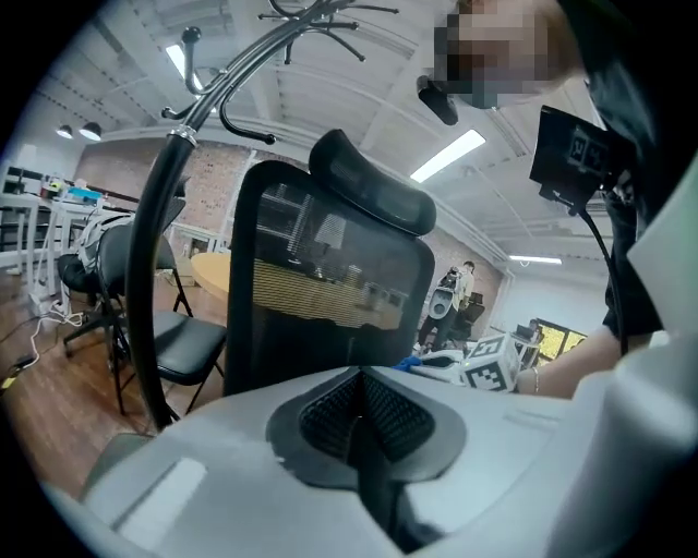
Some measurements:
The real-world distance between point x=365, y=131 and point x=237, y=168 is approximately 7 feet.
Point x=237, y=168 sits 7 feet from the camera.
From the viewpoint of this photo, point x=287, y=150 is 7 feet away.
